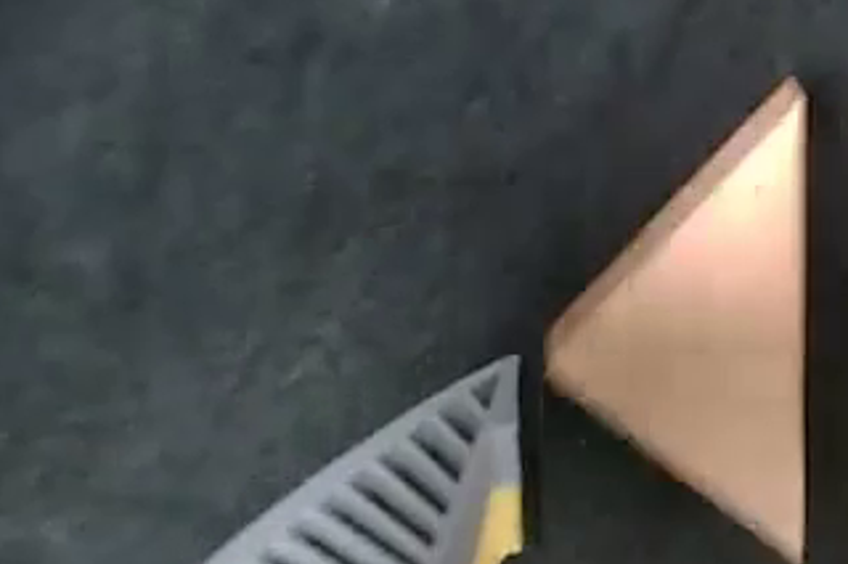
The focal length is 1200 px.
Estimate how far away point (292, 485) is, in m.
0.128
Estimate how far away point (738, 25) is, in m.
0.109
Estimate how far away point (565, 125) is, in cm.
11.3
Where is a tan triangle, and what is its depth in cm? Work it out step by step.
Pixel: (677, 345)
Endpoints: (560, 320), (804, 320)
Span in the image = 804 - 560 = 244 px
Actual span ≈ 2.4 cm
Depth = focal length · actual span / span in the image = 1200 · 2.4 / 244 = 11.8 cm
